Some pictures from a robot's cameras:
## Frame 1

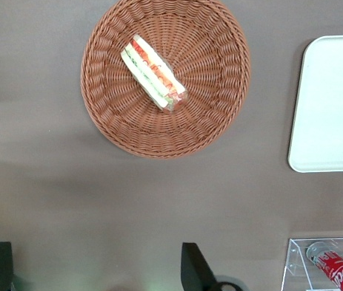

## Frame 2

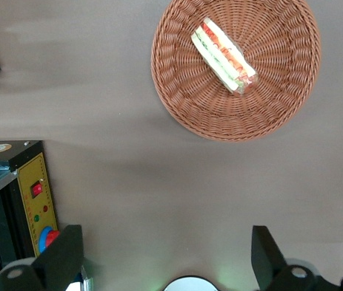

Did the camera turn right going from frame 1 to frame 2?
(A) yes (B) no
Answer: B
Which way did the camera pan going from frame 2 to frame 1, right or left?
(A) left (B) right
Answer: B
